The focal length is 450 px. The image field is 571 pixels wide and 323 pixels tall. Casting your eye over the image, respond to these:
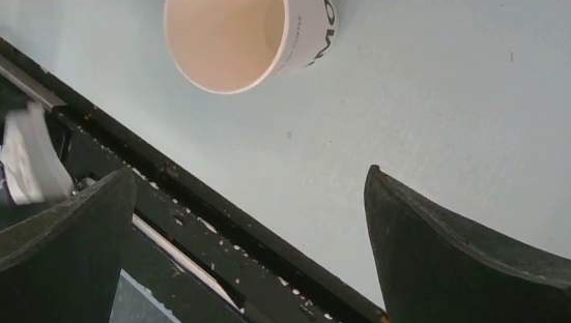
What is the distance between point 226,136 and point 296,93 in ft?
0.270

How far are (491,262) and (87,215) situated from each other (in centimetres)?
8.6

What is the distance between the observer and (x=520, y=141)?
29.7cm

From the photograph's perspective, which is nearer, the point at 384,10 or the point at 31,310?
the point at 31,310

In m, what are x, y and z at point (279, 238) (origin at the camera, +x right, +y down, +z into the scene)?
(-0.007, 0.068, 0.404)

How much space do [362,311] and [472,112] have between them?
0.183m

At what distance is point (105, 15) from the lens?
44.5 cm

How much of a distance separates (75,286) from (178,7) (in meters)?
0.212

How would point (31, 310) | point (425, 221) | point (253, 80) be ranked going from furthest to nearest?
point (253, 80)
point (425, 221)
point (31, 310)

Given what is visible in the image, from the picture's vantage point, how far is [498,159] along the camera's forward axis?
0.305 metres

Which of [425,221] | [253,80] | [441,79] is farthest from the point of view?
[441,79]

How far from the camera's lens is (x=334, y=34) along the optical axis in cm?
32.7

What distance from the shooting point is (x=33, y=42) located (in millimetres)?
509

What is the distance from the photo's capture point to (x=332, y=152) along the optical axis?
1.181 feet

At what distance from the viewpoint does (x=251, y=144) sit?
39.4 cm

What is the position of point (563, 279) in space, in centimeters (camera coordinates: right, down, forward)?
(3.9, 1.7, 6.7)

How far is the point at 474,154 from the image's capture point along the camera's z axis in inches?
12.27

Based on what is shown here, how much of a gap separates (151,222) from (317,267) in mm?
189

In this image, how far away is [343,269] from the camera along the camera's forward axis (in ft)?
1.239

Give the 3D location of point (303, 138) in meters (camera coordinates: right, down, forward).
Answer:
(0.014, -0.020, 0.369)

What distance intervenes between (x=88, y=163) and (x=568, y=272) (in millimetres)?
506

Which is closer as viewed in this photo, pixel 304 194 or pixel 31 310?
pixel 31 310

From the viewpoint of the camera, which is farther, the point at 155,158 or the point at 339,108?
the point at 155,158
